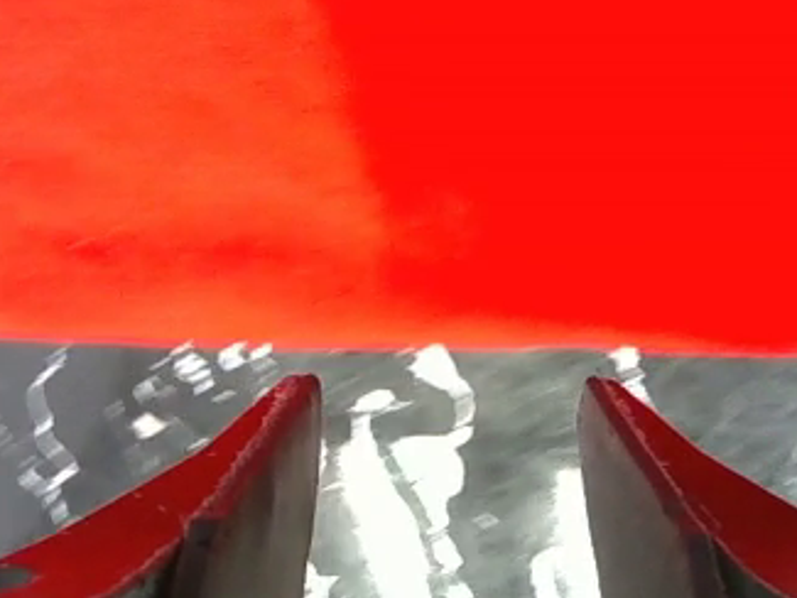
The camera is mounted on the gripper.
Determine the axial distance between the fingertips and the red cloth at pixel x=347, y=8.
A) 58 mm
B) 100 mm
A)

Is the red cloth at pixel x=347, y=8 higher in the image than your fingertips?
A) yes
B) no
A)

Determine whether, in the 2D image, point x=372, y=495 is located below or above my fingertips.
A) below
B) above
A)

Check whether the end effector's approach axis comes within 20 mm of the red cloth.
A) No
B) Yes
A)

